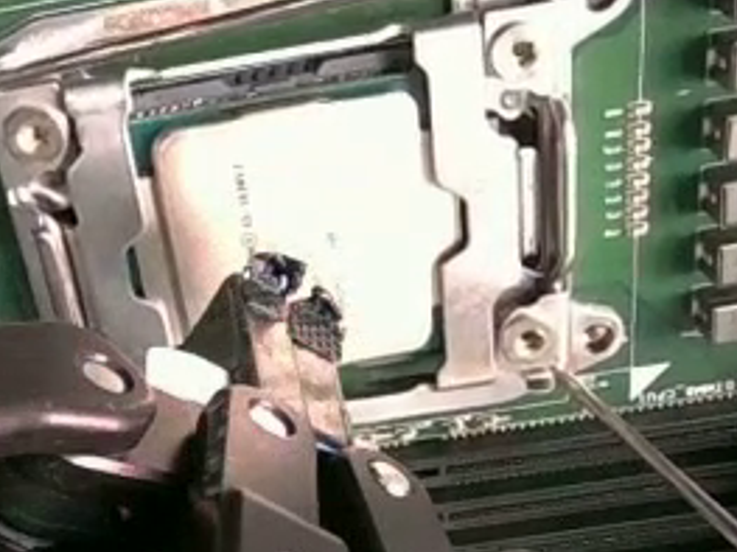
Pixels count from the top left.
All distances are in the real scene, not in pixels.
The distance from the spot at pixel (250, 368) to the spot at pixel (466, 172) is 47 mm.
From the lens, the spot at pixel (96, 340) is about 115 mm away.
Going straight from the spot at pixel (281, 452) to the spot at pixel (68, 256) covers 66 mm.
The estimated distance from the spot at pixel (166, 379) to the spot at pixel (169, 186) is 42 mm.
